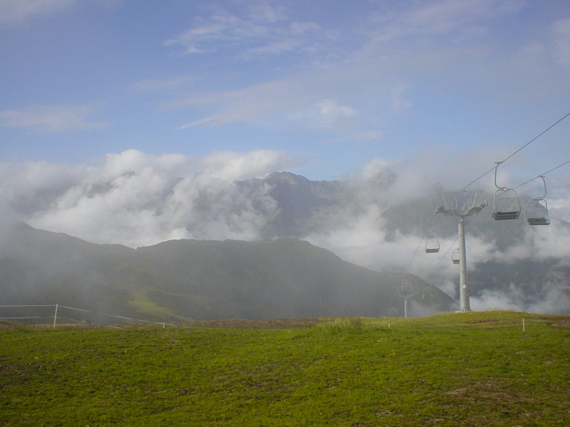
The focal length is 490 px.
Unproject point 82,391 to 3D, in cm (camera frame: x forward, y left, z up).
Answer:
(1914, 790, -697)

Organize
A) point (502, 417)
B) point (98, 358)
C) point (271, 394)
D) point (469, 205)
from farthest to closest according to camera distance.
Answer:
point (469, 205) → point (98, 358) → point (271, 394) → point (502, 417)

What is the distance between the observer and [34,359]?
21938mm

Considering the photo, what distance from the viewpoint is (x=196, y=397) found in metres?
19.0

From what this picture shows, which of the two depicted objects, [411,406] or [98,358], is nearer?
[411,406]

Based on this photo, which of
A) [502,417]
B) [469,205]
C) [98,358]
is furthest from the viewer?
[469,205]

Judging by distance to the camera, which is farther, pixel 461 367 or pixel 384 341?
pixel 384 341

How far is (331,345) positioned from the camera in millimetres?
25547

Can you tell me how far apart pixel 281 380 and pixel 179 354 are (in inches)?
246

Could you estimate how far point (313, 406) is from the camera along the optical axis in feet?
58.3

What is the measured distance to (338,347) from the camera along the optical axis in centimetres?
2502

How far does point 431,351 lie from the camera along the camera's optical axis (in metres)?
23.3

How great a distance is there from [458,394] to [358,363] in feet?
17.0

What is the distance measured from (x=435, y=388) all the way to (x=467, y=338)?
865 centimetres

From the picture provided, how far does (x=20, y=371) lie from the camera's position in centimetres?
2048

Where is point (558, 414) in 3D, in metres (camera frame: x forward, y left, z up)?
(16.06, -8.97, -6.57)

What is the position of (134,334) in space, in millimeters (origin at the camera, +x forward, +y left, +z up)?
(27625, 8449, -6845)

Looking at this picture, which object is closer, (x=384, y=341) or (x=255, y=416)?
(x=255, y=416)

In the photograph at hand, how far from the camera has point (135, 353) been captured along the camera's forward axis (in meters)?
23.9

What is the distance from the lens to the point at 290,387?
19.8 metres

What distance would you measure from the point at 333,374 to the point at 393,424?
16.9 feet

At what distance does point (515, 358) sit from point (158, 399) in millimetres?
15391

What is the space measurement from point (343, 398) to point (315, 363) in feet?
14.6
